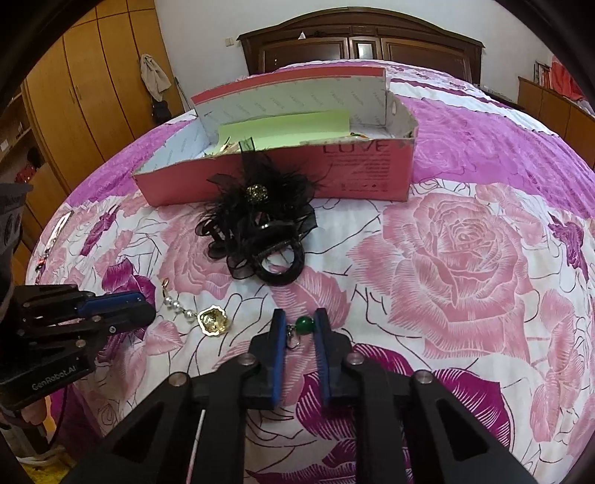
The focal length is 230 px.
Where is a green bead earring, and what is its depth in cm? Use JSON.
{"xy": [306, 323], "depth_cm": 10.6}
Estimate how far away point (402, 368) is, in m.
0.085
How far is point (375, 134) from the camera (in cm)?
23.6
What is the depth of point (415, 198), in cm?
15.5
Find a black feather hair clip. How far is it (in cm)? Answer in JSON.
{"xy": [260, 216], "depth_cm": 12.5}
